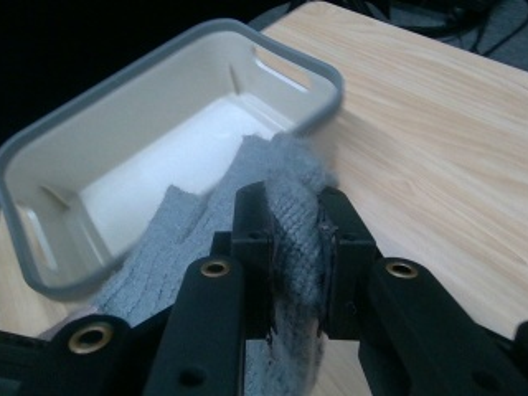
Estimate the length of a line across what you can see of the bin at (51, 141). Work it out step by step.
True size ≈ 26.4 cm
Edge pixels: (14, 242), (282, 44)
Apparent size = sqrt((282 - 14)^2 + (242 - 44)^2) = 333 px
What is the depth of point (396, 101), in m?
0.370
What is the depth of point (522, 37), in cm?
125.9
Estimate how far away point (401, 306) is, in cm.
6.0
